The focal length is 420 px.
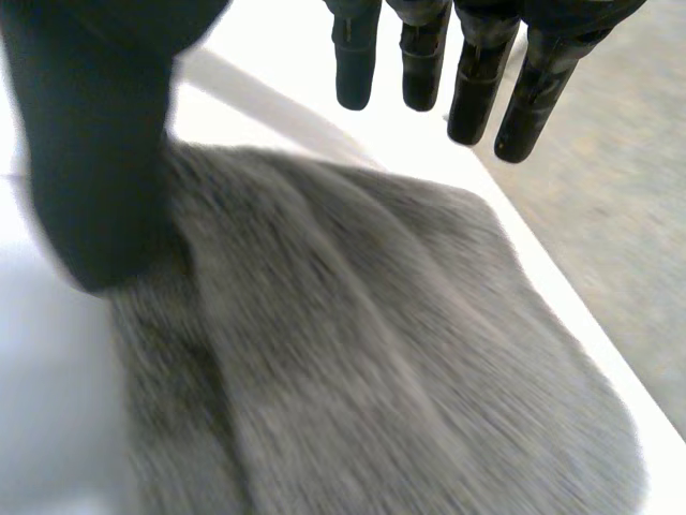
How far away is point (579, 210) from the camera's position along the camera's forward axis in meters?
0.66

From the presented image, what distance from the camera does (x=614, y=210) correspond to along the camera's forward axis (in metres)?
0.62

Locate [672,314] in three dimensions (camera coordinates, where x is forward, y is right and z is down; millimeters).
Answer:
(545, 435, 79)

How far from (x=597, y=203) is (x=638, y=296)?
15.1cm

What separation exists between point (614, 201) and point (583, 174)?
0.07m

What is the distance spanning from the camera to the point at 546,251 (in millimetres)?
678

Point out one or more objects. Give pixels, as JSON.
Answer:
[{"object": "towel", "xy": [407, 355]}]

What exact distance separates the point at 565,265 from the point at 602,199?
0.374ft

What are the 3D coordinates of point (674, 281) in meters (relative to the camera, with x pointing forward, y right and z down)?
(0.551, 0.442, 0.036)

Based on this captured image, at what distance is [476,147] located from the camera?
2.695 ft

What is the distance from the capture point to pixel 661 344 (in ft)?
1.79

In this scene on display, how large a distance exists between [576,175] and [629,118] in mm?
107

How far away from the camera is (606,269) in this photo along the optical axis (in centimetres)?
61.2

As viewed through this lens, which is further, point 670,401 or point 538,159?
point 538,159

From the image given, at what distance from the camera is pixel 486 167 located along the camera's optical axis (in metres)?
0.80

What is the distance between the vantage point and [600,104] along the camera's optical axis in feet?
2.19
